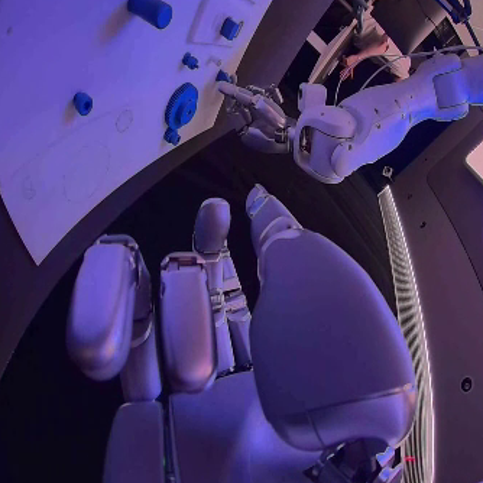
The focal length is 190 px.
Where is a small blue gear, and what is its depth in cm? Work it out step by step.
Position in the image: (180, 110)
Edge pixels: (165, 139), (192, 86)
Apparent size = √((192 − 165)² + (139 − 86)²) = 59 px
Real size ≈ 7.4 cm
Depth = focal length × real size ÷ apparent size = 190 × 7.4 ÷ 59 = 23.8 cm
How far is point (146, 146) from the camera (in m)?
0.228
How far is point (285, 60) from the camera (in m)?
0.497
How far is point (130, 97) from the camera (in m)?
0.147
